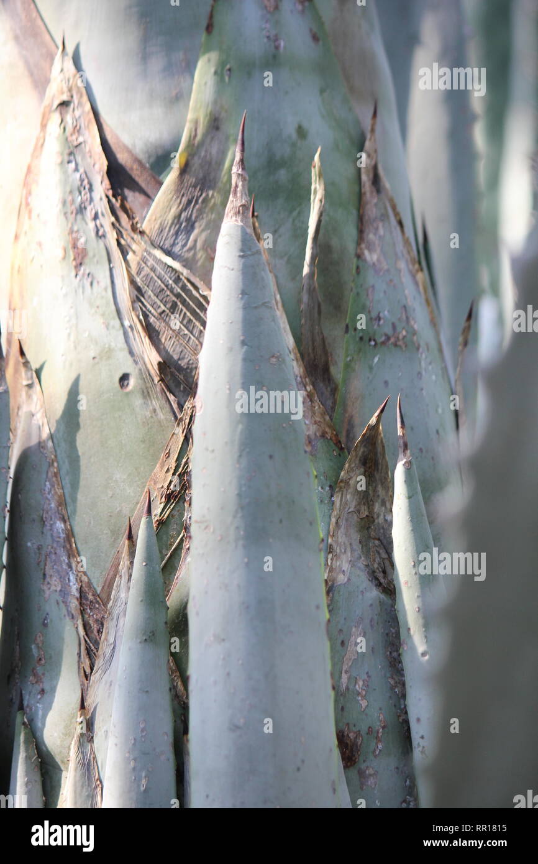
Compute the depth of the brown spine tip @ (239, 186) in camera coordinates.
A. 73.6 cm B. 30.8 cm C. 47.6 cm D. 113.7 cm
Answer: C
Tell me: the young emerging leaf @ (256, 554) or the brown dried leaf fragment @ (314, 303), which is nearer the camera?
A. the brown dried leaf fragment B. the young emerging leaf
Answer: B
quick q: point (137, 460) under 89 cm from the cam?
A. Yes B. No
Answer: A
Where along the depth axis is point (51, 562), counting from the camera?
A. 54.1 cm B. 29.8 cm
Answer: A
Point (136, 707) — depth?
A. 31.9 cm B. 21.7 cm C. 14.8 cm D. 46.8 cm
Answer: D
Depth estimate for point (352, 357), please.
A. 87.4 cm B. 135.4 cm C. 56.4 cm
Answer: C
